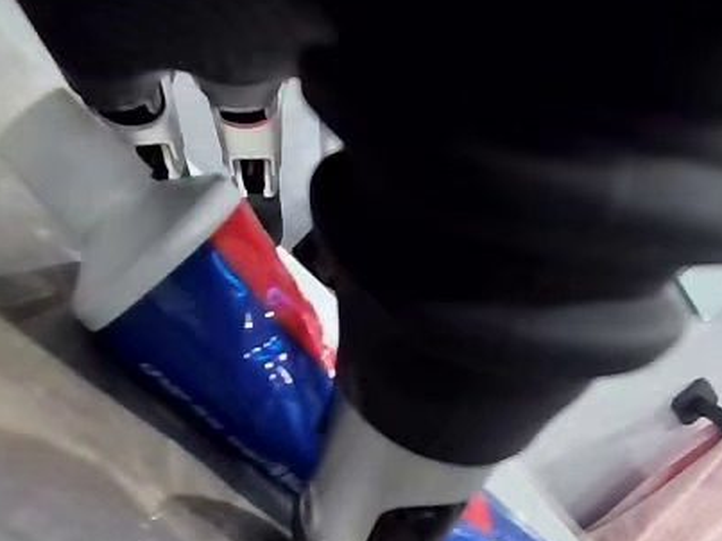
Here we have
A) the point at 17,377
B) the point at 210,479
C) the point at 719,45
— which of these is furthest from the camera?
the point at 210,479

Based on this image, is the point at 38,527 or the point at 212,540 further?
the point at 212,540

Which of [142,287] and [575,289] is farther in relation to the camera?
[142,287]

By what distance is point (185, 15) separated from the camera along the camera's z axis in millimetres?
71

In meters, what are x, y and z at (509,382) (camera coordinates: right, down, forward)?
(0.019, 0.014, 0.069)

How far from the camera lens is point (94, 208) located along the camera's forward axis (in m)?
0.109

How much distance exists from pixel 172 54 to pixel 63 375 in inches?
2.10

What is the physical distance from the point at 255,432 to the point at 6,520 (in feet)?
0.175

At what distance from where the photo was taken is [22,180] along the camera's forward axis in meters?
0.109

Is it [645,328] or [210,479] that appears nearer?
[645,328]

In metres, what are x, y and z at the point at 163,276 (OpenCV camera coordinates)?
(-0.037, 0.001, 0.100)

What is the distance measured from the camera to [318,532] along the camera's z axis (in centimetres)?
9.5

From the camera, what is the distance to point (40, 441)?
71 millimetres

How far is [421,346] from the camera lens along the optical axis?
66mm

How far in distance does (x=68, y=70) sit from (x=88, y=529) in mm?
71

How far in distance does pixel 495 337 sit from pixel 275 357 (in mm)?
59

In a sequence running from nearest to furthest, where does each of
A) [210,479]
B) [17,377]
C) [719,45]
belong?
[719,45], [17,377], [210,479]

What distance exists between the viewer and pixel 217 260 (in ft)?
0.355

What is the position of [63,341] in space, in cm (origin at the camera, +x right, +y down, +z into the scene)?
(-5.3, 1.3, 9.1)

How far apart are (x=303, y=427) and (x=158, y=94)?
7.6 cm

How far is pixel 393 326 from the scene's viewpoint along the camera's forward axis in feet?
0.216

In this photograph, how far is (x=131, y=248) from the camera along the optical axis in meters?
0.101
